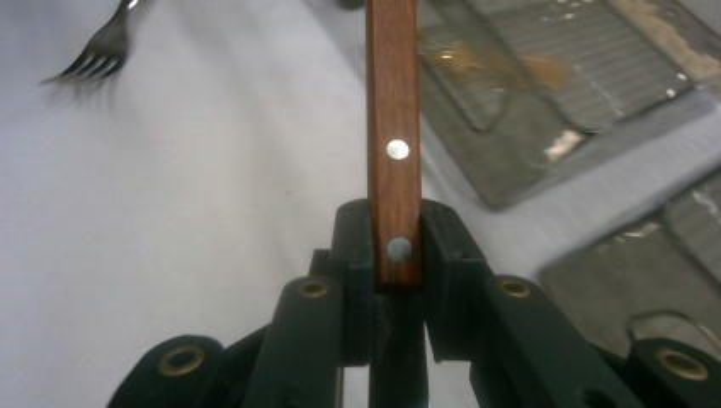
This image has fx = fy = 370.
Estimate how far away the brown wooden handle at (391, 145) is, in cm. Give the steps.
Actual span ≈ 1.3 cm
Edges: (368, 146), (419, 145)
Span in the image = √((419 − 368)² + (146 − 145)²) = 51 px
Depth = focal length × actual span / span in the image = 370 × 1.3 / 51 = 9.4 cm
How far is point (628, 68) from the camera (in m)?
0.300
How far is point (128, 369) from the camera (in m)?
0.147
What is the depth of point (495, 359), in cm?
6.3
